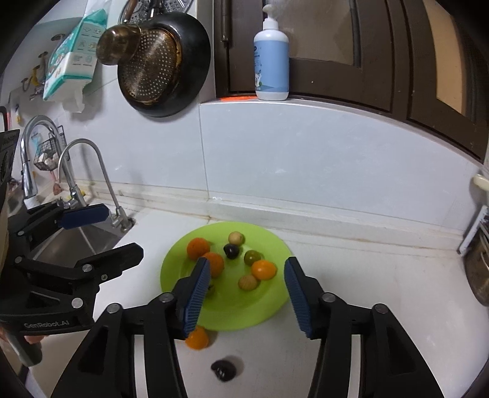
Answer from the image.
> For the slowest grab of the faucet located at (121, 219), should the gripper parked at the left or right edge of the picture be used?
right
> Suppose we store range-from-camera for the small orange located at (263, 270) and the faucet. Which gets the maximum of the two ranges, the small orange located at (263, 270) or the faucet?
the faucet
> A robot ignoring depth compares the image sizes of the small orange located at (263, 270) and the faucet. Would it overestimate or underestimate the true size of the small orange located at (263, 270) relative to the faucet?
overestimate
